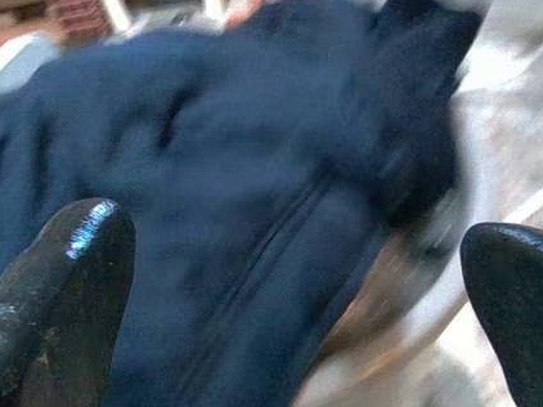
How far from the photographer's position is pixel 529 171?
1.08m

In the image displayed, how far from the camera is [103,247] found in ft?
0.28

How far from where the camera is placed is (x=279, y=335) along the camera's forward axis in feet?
0.67

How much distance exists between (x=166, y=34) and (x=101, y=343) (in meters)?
0.32

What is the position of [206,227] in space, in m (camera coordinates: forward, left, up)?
(0.214, 0.027, -0.010)

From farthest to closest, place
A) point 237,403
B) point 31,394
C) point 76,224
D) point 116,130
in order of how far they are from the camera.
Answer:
1. point 116,130
2. point 237,403
3. point 76,224
4. point 31,394

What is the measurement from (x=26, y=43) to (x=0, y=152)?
0.22 meters

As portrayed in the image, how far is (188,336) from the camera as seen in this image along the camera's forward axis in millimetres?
199

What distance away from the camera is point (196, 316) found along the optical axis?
0.663 feet

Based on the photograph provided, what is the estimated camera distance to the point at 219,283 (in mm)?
207

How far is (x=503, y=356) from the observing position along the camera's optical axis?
3.61 inches

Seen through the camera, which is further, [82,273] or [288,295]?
[288,295]

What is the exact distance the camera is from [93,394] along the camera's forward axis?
0.08 metres

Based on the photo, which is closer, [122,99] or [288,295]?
[288,295]

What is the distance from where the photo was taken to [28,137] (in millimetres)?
278

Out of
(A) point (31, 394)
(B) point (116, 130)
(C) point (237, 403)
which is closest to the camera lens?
(A) point (31, 394)

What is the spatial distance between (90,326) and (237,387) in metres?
0.13

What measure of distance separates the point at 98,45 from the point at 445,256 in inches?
10.22

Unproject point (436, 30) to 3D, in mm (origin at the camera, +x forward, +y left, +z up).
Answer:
(339, -110, 115)

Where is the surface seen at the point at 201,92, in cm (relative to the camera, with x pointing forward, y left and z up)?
(32.5, 4.5, 7.0)

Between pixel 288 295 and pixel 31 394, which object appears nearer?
pixel 31 394

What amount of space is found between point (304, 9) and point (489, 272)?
11.76 inches

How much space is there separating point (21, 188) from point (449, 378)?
2.450ft
